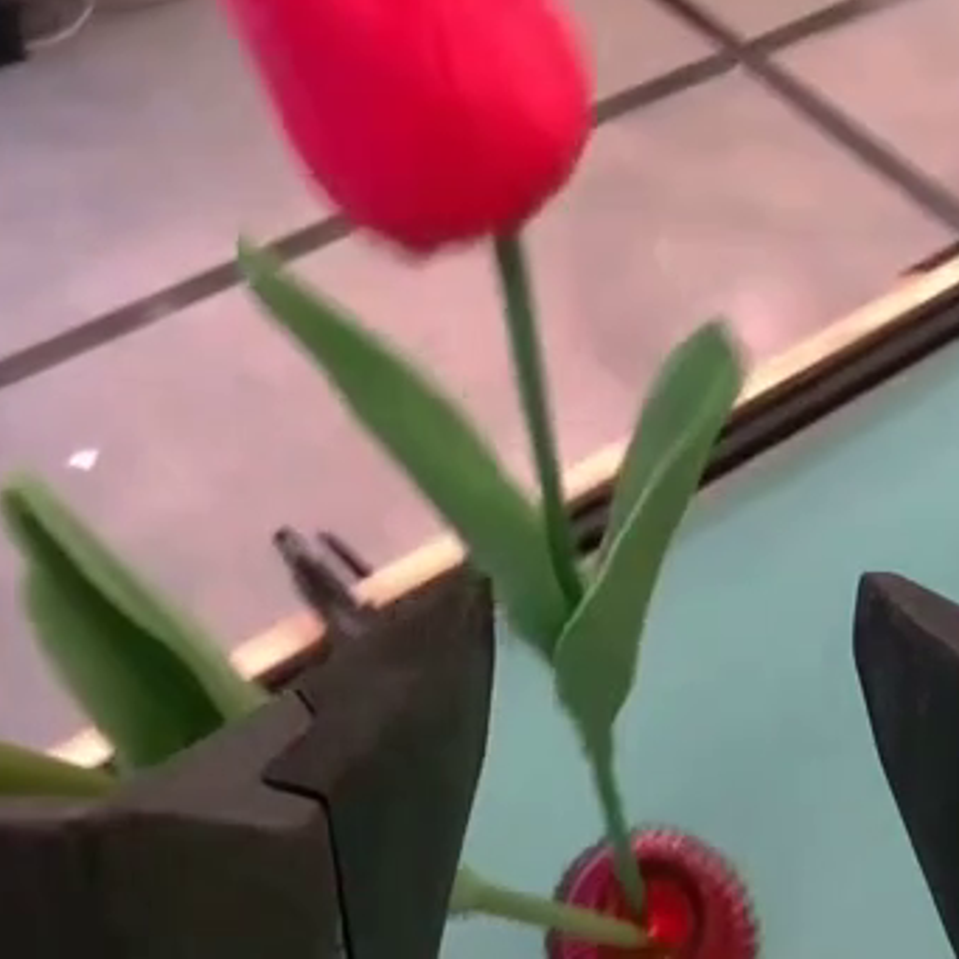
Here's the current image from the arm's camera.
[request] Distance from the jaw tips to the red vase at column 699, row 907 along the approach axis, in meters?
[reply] Approx. 0.092 meters.
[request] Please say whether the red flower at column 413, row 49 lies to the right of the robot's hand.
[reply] no
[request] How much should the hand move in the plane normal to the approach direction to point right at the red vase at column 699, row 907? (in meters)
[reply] To line the gripper up with the red vase at column 699, row 907 in its own frame, it should move 0.016 meters right and 0.141 meters down.
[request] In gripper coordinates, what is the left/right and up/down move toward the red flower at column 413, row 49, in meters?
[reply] The gripper should go 0.030 meters left and 0.063 meters up.
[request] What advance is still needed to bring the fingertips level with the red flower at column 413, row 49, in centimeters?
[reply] The red flower at column 413, row 49 is 0.6 centimeters ahead.
